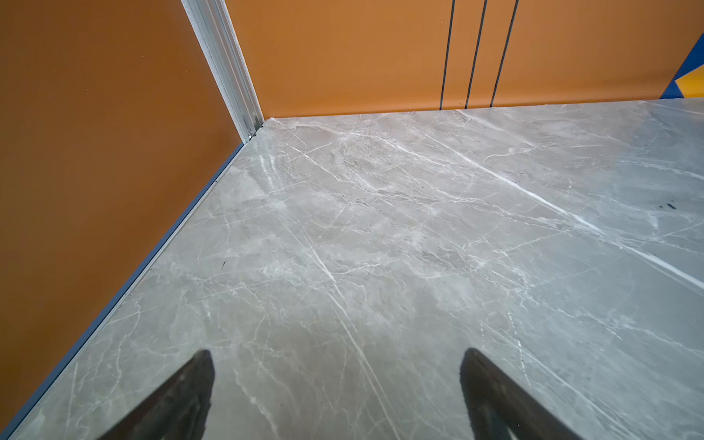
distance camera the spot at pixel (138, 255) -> Approximately 28.4 cm.
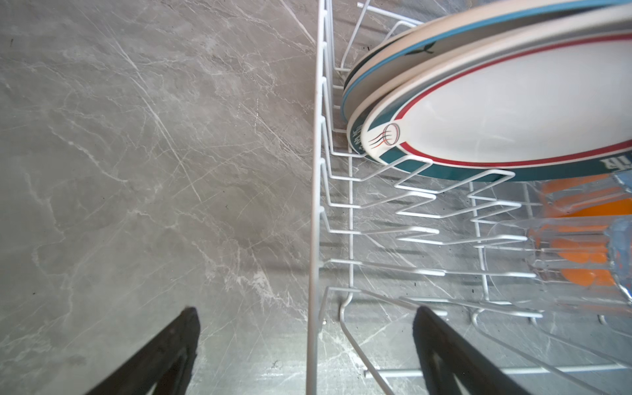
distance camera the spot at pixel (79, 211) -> Approximately 19.0 cm.
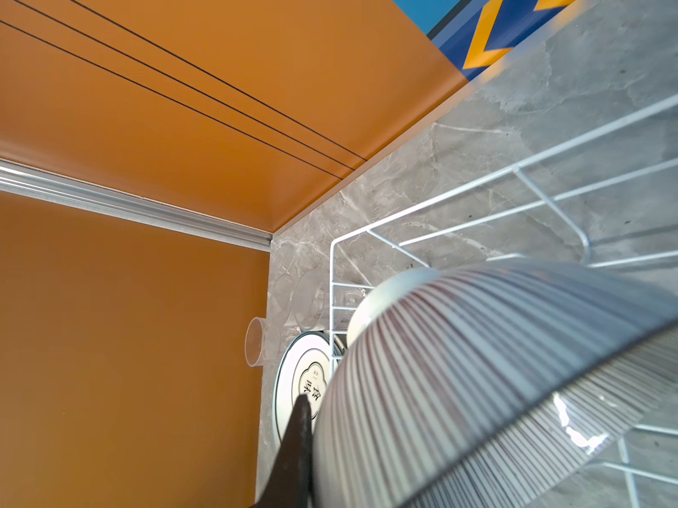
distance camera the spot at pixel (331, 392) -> Approximately 8.3 cm.
